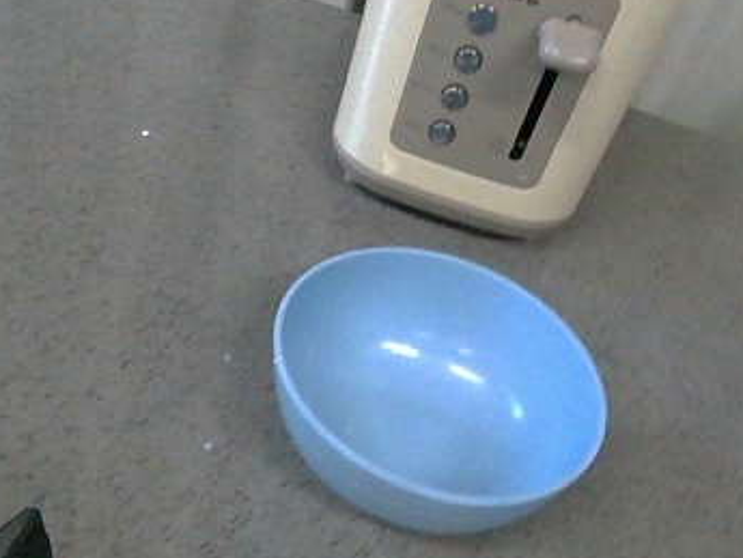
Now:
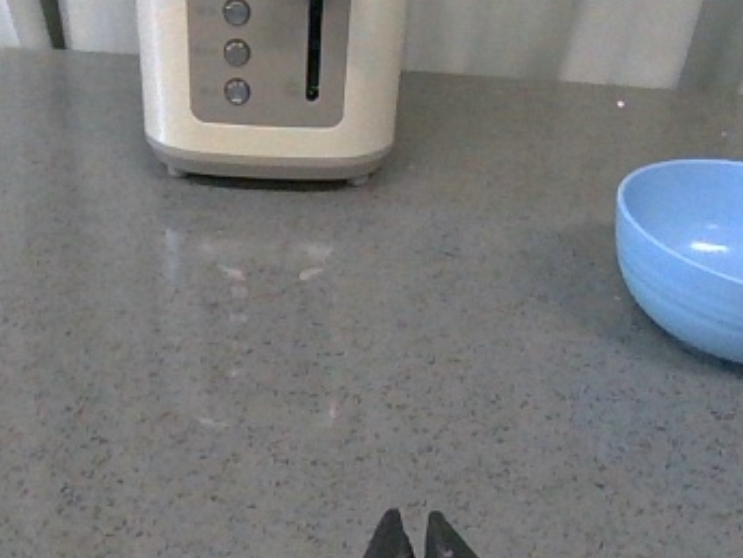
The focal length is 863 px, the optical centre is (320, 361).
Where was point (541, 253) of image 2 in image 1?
[693, 376]
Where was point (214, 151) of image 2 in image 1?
[397, 178]
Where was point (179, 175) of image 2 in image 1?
[354, 184]
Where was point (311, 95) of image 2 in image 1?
[514, 156]
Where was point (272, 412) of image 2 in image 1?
hidden
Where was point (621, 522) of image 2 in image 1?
out of view
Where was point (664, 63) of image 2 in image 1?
out of view
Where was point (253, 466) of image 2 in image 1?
out of view
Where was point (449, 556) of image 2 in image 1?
on the gripper
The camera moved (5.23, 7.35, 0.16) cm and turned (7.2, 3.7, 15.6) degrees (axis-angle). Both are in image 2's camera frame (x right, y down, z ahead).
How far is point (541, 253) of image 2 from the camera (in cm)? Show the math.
In image 1: (693, 376)
Lens distortion: small
With the camera's turn undone = (693, 376) rotated by (-7.2, -3.7, -15.6) degrees = (635, 390)
Parallax in y = 390 - 253 = 137 px
Pixels from centre = 390 - 361 = 29 px
Depth = (focal length × move down - pixels from centre × move ahead) / parallax = (863 × 7.35 - 29 × 0.16) / 137 = (6343.05 - 4.64) / 137 = 6338.41 / 137 = 46.3 cm
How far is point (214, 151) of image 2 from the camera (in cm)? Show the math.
In image 1: (397, 178)
Lens distortion: small
With the camera's turn undone = (397, 178) rotated by (-7.2, -3.7, -15.6) degrees = (304, 282)
Parallax in y = 282 - 151 = 131 px
Pixels from centre = 282 - 361 = -79 px
Depth = (focal length × move down - pixels from centre × move ahead) / parallax = (863 × 7.35 - (-79) × 0.16) / 131 = (6343.05 - (-12.64)) / 131 = 6355.69 / 131 = 48.5 cm
